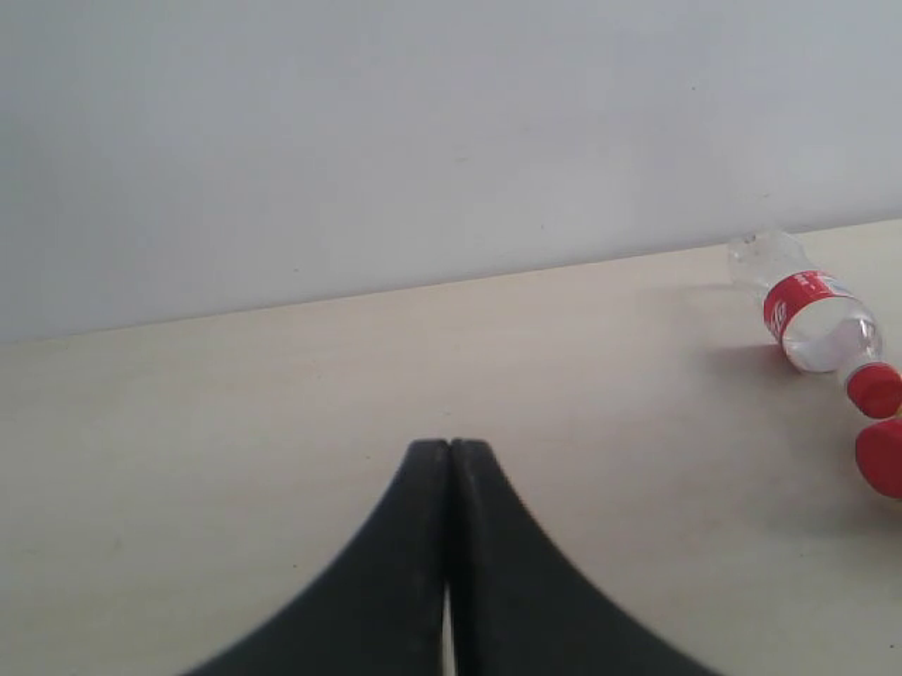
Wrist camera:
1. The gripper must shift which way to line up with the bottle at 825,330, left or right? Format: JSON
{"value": "right"}
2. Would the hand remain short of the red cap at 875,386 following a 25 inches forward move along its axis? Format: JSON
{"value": false}
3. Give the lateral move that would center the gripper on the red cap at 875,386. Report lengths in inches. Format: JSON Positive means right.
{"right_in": 9.5}
